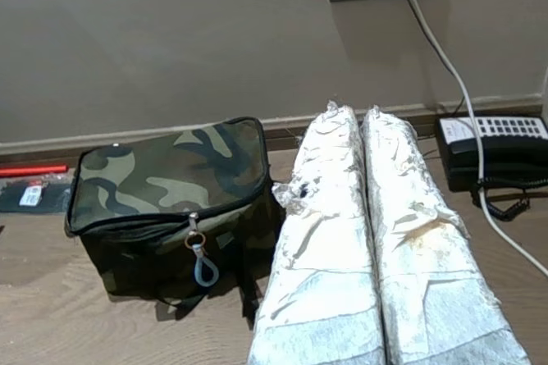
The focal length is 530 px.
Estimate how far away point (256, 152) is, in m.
0.86
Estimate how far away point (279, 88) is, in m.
1.01
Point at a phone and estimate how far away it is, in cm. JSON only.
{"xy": [525, 157], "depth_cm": 93.2}
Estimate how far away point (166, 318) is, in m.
0.85
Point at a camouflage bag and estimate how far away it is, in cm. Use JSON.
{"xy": [175, 212], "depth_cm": 77.7}
